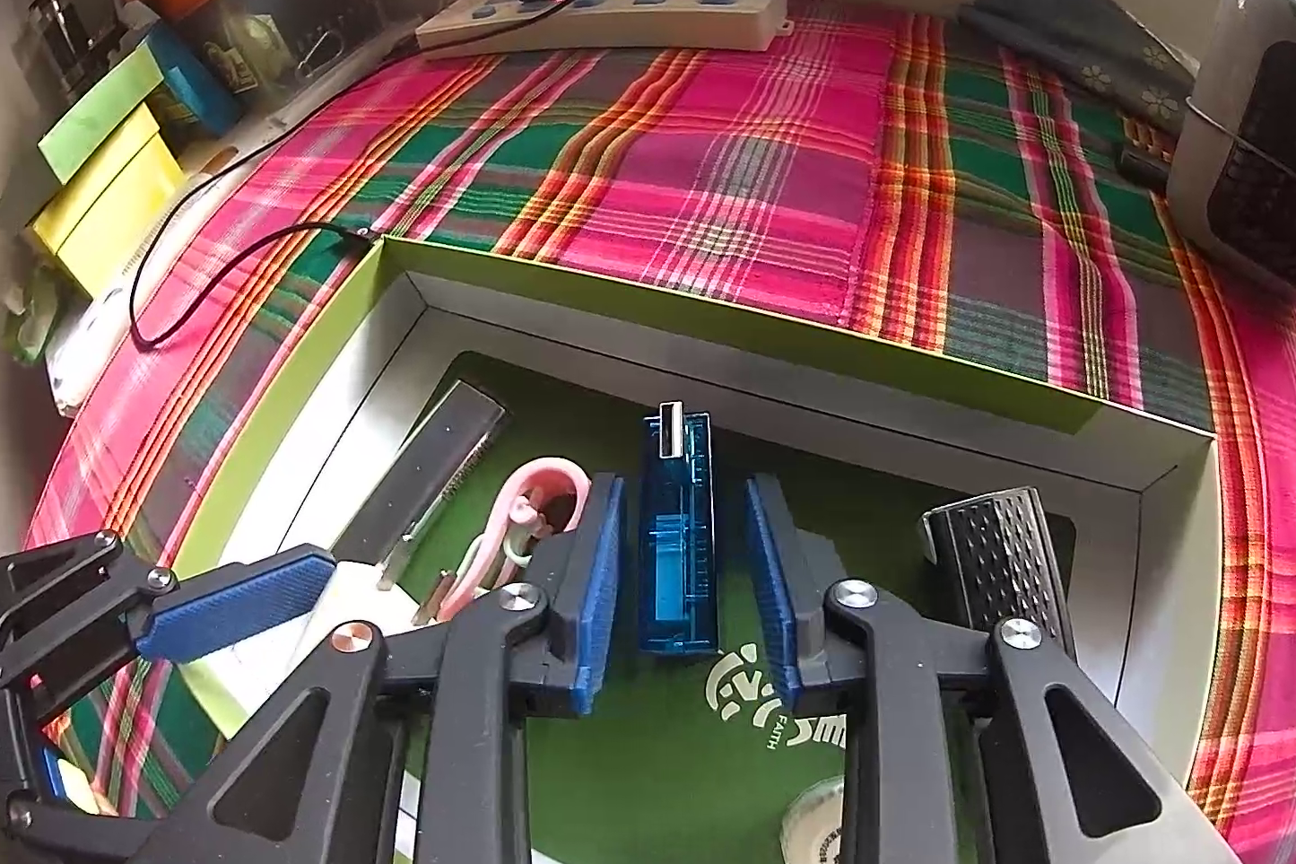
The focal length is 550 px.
### Jaw opening for the blue USB stick near <674, 517> in metres?
~0.015 metres.

### How distant is the blue USB stick near <674, 517> from the white cap near <814, 816> in metres?
~0.075 metres.

